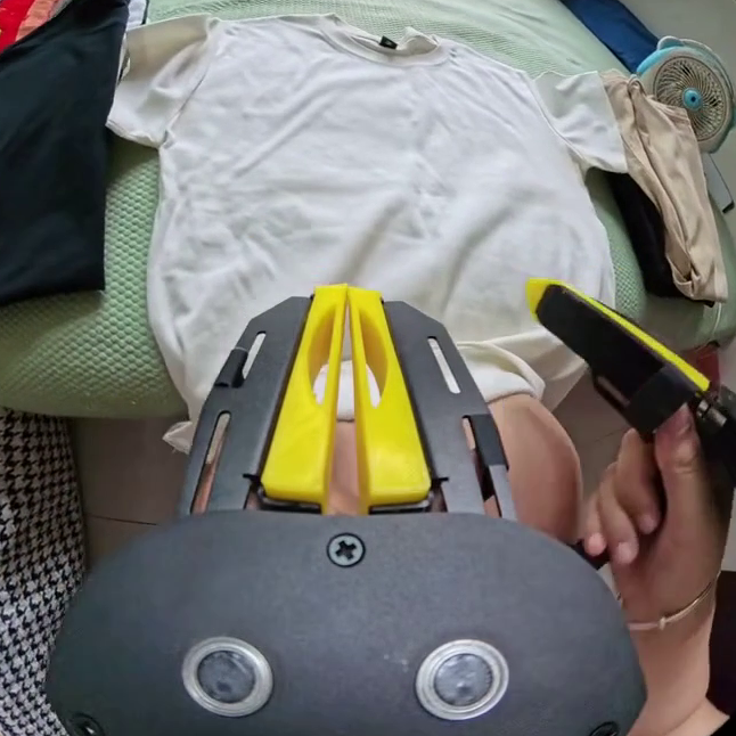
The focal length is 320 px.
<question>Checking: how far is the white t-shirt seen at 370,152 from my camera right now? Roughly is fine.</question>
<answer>0.26 meters.</answer>
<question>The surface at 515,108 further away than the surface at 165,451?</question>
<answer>No.</answer>
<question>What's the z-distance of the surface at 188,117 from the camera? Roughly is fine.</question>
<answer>0.21 meters.</answer>
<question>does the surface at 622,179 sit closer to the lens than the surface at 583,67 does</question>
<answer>Yes.</answer>
